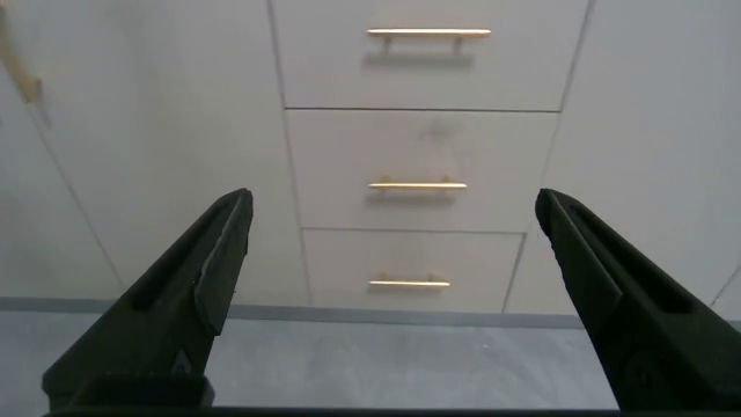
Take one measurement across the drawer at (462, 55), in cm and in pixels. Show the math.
Actual span ≈ 37.8 cm
Edges: (280, 55), (573, 55)
Span in pixels = 573 - 280 = 293 px
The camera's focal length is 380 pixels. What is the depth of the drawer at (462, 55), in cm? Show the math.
Distance = focal length * actual span / span in pixels = 380 * 37.8 / 293 = 49.0 cm
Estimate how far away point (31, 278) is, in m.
0.80
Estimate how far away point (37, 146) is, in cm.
60.6
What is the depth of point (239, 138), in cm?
57.5
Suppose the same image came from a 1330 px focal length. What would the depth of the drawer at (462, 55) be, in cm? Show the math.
Distance = focal length * actual span / span in pixels = 1330 * 37.8 / 293 = 171.6 cm
